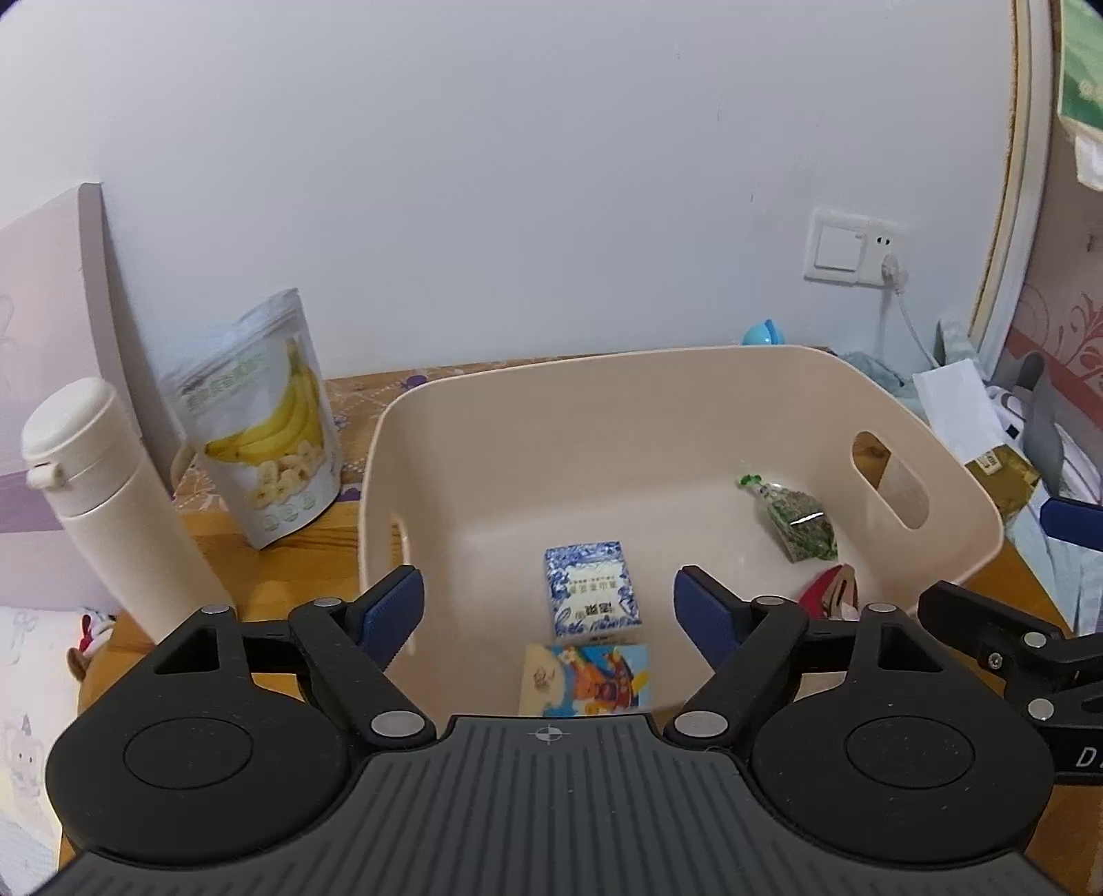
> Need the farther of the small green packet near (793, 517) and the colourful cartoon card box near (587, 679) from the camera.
the small green packet
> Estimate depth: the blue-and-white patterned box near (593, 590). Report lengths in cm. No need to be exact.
28 cm
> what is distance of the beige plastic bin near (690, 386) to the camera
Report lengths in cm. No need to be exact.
32 cm
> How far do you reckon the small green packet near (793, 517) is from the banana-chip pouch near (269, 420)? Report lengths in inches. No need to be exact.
14 in
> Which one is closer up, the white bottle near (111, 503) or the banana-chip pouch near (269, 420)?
the white bottle
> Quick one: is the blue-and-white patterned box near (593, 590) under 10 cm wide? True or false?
true
